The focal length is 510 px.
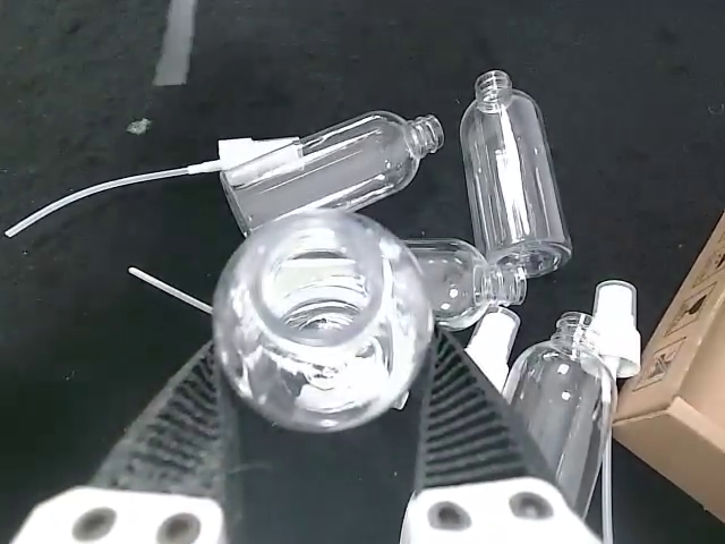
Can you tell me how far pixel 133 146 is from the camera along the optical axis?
0.279 meters

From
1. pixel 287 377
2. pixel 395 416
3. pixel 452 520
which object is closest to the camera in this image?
pixel 452 520

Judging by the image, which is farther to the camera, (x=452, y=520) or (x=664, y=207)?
(x=664, y=207)

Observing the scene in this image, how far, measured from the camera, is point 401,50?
12.09 inches

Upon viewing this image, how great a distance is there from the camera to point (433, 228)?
26.3 cm

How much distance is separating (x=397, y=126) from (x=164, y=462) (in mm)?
194

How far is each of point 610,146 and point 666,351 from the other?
12.0cm

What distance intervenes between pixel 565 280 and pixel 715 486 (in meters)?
0.104

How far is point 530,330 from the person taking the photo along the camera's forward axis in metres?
0.249

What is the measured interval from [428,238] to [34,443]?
0.648ft

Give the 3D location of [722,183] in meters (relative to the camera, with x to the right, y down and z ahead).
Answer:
(0.197, -0.045, 0.278)

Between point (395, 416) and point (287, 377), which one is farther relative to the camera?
point (395, 416)

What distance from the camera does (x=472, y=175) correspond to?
25.6 cm

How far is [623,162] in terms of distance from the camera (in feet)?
0.925

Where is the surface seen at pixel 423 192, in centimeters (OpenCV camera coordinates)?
(3.5, -3.9, 27.2)

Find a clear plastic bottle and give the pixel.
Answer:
[318, 285]

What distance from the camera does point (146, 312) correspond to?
0.243m

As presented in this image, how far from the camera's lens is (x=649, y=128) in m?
0.290
